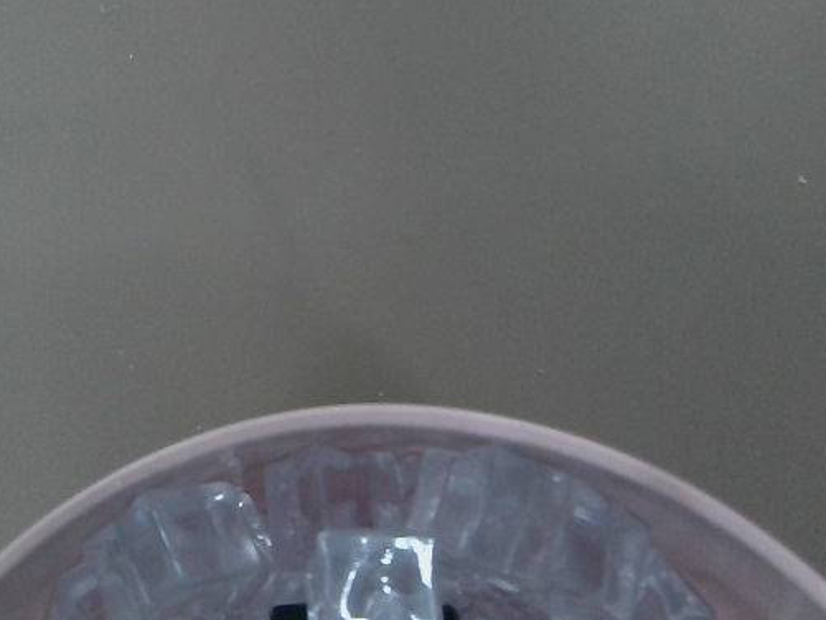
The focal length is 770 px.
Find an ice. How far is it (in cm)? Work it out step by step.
Location: (360, 574)
Edges: (310, 581), (432, 581)
Apparent size = 432 − 310 = 122 px
Actual size ≈ 2.3 cm
Depth = focal length × actual size ÷ apparent size = 770 × 2.3 ÷ 122 = 14.5 cm
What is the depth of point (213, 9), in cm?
25.0
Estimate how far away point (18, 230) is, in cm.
24.2
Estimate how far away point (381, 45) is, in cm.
24.3
